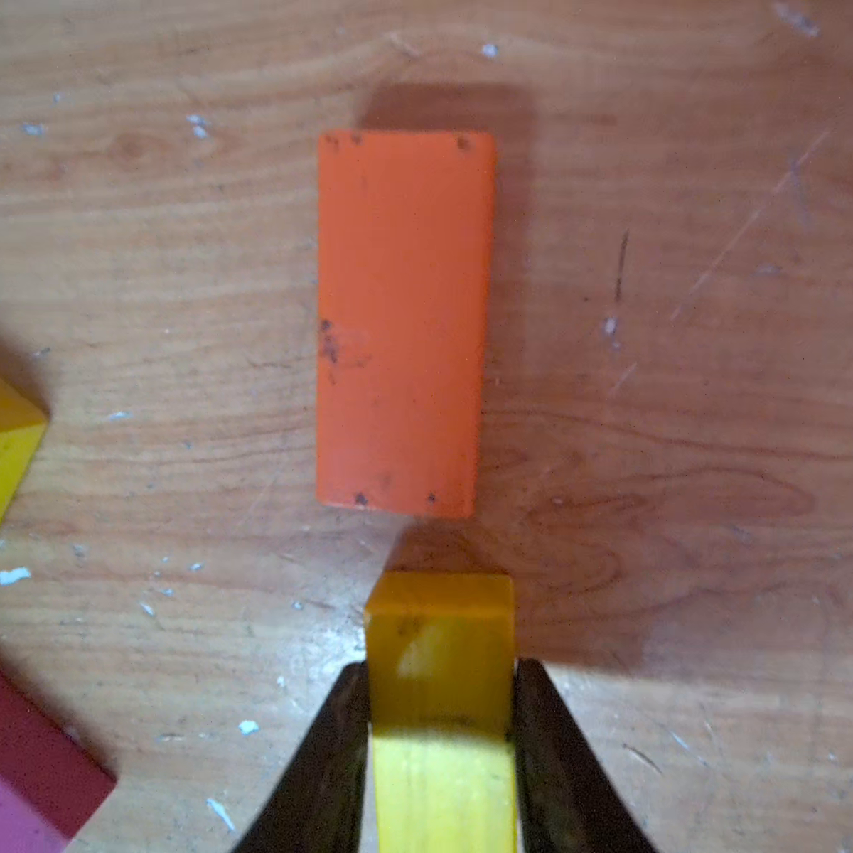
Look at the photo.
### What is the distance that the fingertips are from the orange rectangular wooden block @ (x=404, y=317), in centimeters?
approximately 6.8 centimeters

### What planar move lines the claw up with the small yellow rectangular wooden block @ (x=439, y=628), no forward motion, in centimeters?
left 0.1 centimeters, up 1.8 centimeters

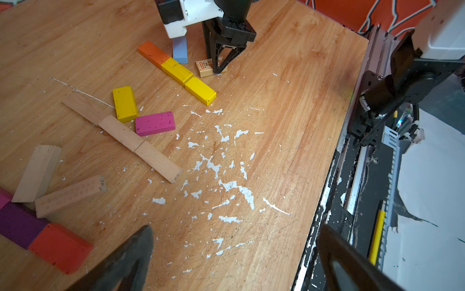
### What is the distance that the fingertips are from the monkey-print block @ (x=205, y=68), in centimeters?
approximately 31.8 centimeters

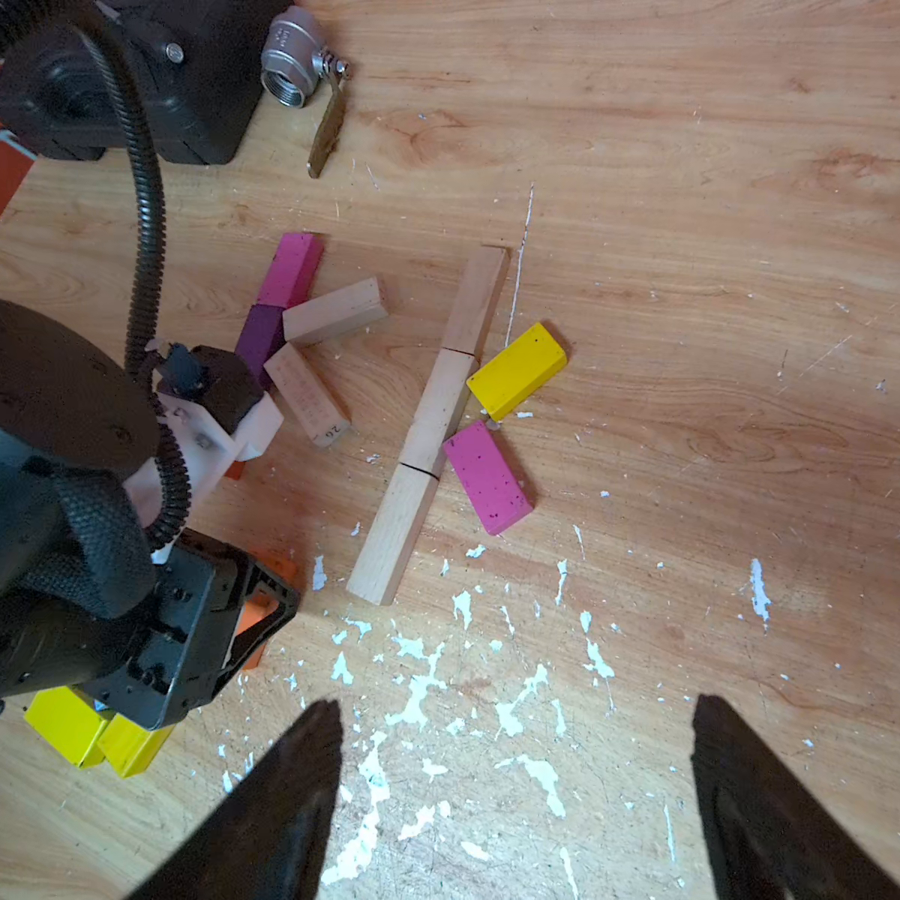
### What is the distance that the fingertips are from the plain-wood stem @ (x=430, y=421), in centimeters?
approximately 23.8 centimeters

